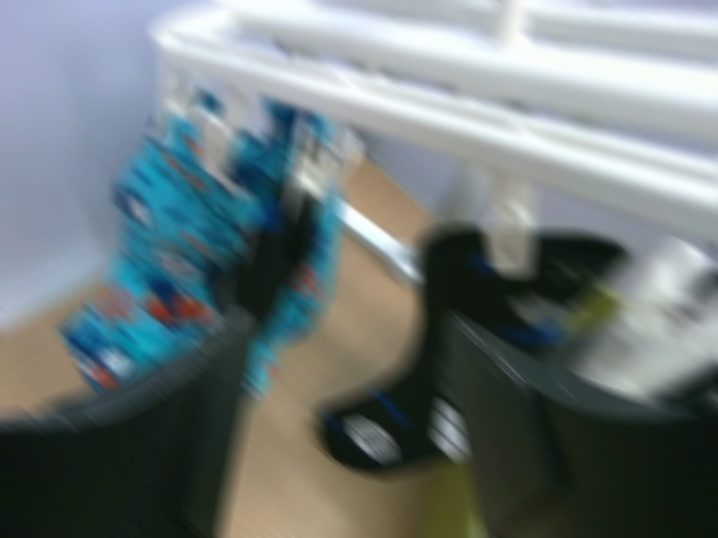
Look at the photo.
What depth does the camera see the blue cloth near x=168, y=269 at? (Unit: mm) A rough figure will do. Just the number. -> 414
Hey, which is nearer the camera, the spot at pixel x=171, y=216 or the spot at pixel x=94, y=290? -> spot at pixel x=171, y=216
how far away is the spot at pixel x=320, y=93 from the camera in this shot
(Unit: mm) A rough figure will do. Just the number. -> 182
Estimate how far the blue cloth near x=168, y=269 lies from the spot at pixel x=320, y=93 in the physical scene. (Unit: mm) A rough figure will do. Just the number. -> 293
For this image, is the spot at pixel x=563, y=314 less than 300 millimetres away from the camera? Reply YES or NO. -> YES
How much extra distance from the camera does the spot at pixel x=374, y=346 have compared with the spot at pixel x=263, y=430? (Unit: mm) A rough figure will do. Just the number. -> 91
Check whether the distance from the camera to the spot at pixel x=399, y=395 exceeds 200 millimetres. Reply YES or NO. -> YES
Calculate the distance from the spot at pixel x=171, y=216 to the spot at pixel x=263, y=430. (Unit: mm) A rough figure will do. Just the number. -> 243
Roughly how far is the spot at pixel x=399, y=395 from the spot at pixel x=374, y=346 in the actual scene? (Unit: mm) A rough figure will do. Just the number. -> 210
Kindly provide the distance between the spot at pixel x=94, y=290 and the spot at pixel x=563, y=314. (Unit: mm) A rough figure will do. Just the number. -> 483
